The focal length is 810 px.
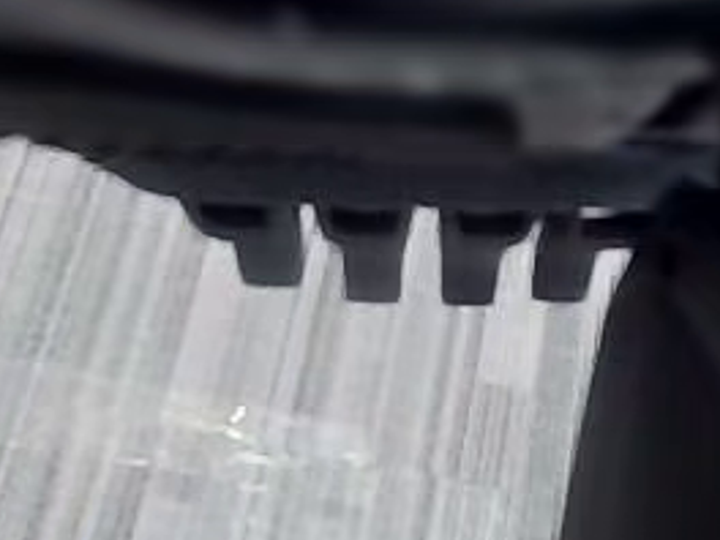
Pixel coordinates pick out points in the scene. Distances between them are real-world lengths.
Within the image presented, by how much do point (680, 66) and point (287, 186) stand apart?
0.034m

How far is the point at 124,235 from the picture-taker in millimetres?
595

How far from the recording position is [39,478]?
0.555 meters

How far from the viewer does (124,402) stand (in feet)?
1.872

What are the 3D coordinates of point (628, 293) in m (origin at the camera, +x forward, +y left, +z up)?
(0.059, -0.020, -0.002)

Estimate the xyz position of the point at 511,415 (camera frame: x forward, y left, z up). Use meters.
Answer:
(0.598, -0.115, -0.112)

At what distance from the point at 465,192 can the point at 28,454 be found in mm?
557

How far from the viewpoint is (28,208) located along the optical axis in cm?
59.2

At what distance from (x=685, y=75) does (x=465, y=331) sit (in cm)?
56.5

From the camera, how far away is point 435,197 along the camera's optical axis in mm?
69

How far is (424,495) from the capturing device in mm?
579

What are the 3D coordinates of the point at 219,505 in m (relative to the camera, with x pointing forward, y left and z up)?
(0.563, 0.095, -0.163)

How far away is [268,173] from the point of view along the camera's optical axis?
0.066 m

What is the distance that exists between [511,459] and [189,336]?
0.250 metres

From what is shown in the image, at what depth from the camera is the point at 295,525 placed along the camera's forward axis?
1.855 ft

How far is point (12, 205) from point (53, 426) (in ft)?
0.504

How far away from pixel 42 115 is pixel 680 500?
48mm

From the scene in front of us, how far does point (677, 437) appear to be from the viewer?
0.161 ft
